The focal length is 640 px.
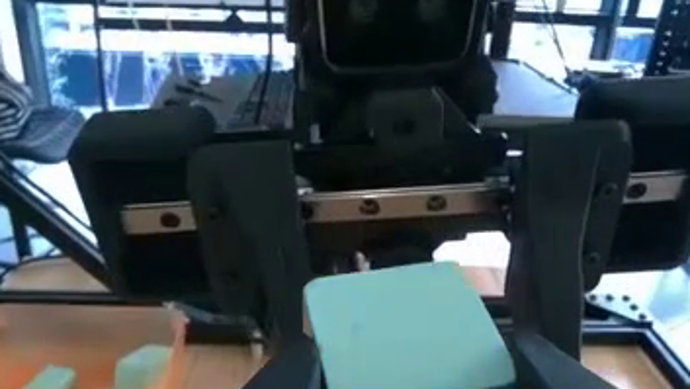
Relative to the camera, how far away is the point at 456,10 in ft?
0.622

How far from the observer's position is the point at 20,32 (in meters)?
3.361

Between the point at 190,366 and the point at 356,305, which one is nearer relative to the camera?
the point at 356,305

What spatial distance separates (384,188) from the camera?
7.62 inches

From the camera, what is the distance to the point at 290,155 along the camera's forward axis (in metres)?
0.174

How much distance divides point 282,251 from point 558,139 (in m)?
0.084

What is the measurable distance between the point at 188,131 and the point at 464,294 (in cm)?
11.0

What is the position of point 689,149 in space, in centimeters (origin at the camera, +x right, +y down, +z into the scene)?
(10.6, -1.4, 19.6)

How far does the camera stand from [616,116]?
0.193 metres

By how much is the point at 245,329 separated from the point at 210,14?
111.14 inches

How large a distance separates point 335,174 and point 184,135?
0.046 m

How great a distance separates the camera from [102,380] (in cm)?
57.9

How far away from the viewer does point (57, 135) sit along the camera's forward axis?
1.973m

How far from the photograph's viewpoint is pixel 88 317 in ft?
1.925

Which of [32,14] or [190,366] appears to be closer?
[190,366]

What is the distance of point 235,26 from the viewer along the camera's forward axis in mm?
3214

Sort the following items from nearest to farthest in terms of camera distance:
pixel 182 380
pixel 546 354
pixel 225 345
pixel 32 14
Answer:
pixel 546 354 → pixel 182 380 → pixel 225 345 → pixel 32 14

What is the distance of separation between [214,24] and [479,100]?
3.198 m

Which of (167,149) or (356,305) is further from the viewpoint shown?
(167,149)

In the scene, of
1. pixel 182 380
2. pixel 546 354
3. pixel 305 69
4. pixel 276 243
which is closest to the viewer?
pixel 546 354

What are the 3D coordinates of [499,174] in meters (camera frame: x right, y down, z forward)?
(0.048, -0.006, 0.199)

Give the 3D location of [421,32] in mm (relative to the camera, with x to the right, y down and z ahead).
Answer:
(23, -48, 193)

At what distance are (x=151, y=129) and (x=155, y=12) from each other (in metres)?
3.265
